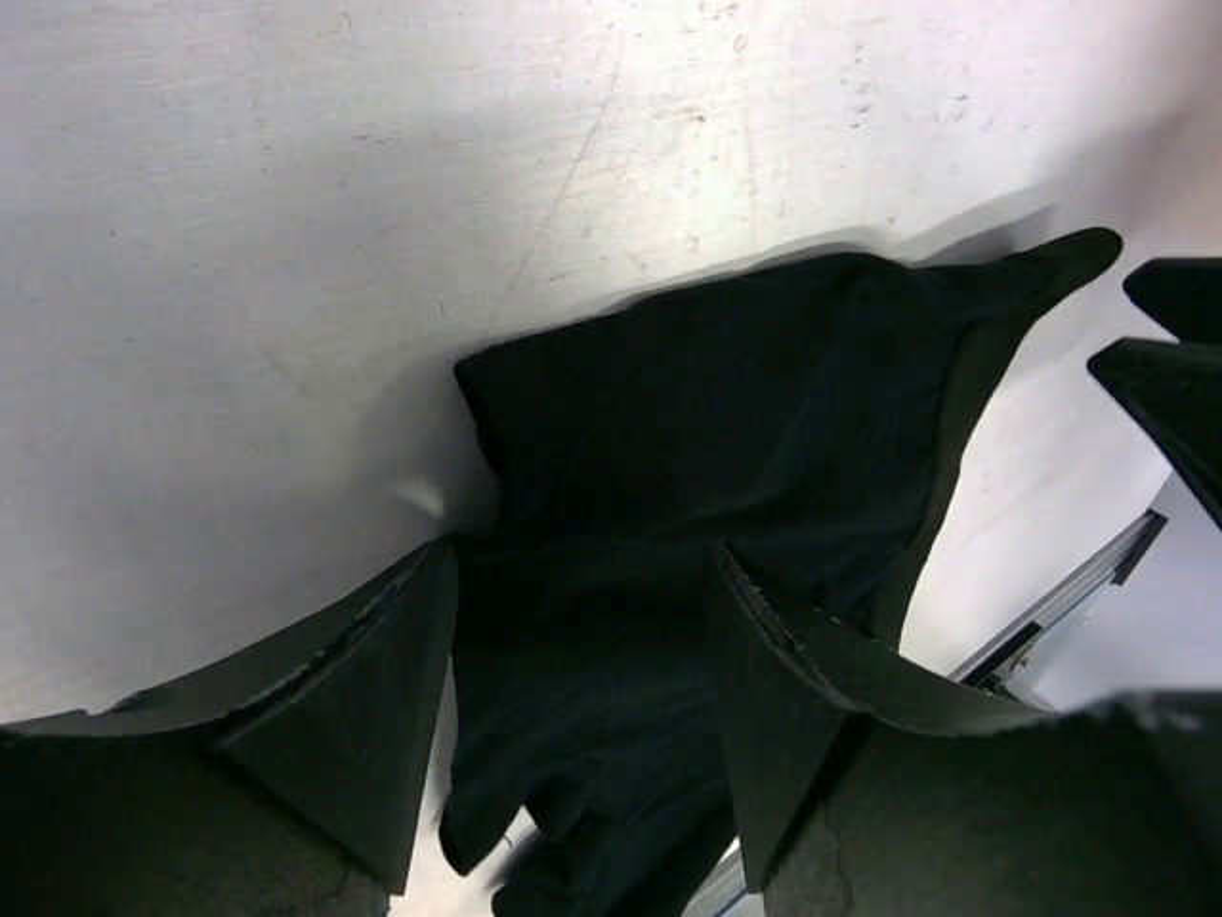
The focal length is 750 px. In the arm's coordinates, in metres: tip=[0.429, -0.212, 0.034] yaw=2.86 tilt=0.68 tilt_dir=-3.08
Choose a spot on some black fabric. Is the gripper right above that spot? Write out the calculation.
Black fabric: pixel (757, 411)
Spot straight below the gripper: (552, 524)
Gap right in the picture: about 0.056 m
Gap up in the picture: about 0.007 m
Picture right, in the arm's axes = (cos(yaw), sin(yaw)) = (cos(2.86), sin(2.86)) = (-0.961, 0.278)
Picture up, in the arm's axes = (-sin(yaw), cos(yaw)) = (-0.278, -0.961)
Move = gap right * picture right + gap up * picture up = 0.056 * (-0.961, 0.278) + 0.007 * (-0.278, -0.961) = (-0.056, 0.009) m
Goal = tip + move = (0.429, -0.212) + (-0.056, 0.009) = (0.373, -0.203) m
Distance to move = sqrt((-0.056)^2 + 0.009^2) = 0.057 m
Lined up (within 0.02 m)? 0.057 >= 0.02, so no
